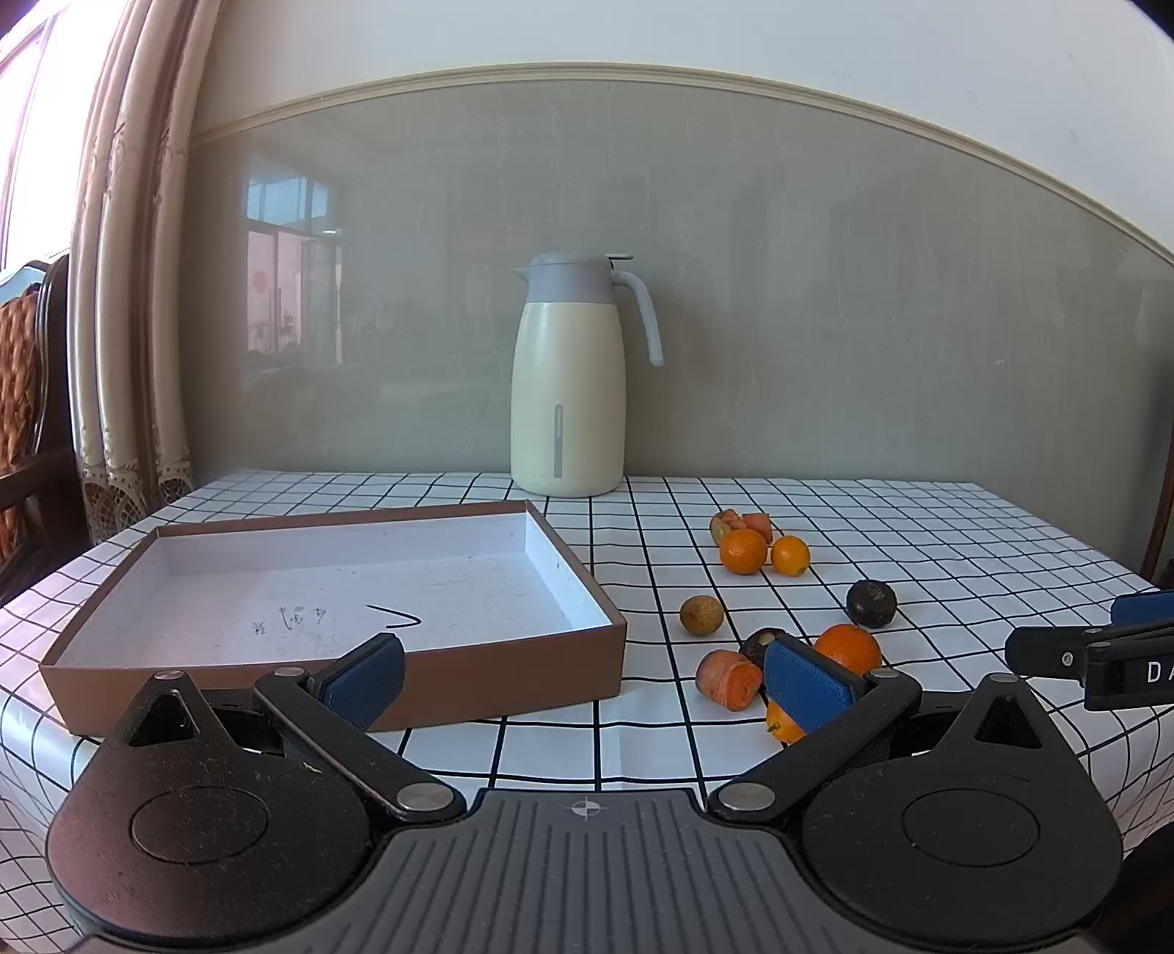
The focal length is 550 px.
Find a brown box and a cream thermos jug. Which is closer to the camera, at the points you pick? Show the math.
Brown box: pixel (430, 568), depth ≈ 43.0 cm
Cream thermos jug: pixel (569, 402), depth ≈ 58.7 cm
Compare the depths: 43.0 < 58.7
Answer: brown box
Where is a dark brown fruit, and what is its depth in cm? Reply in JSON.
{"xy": [870, 604], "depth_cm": 35.0}
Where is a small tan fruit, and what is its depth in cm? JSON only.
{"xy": [703, 614], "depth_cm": 34.5}
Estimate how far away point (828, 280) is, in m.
0.659
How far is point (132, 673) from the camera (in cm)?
19.3
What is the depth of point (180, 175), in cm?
52.9
